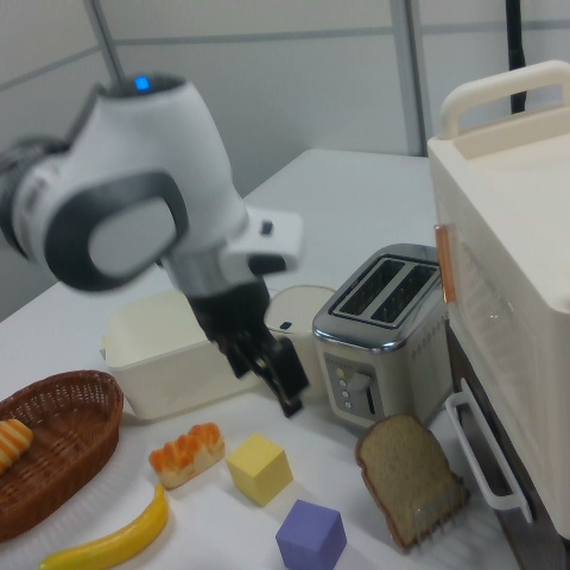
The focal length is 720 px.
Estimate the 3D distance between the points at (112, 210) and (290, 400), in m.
0.28
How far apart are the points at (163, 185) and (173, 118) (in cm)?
5.1
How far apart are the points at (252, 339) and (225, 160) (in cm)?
17.3
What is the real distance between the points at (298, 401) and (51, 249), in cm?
29.8
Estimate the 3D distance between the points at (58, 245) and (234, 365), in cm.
30.4
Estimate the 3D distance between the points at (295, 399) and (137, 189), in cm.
28.0
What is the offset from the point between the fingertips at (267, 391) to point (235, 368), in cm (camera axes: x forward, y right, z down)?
2.1, -3.5, -2.1
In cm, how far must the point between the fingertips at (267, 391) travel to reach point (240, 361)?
4.7
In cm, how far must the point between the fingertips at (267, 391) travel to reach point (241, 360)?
4.7
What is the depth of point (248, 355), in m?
0.69
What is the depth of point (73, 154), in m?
0.54
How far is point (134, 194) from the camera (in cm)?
53.0
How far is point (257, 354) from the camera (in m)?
0.69
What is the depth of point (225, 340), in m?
0.71
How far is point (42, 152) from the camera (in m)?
0.59
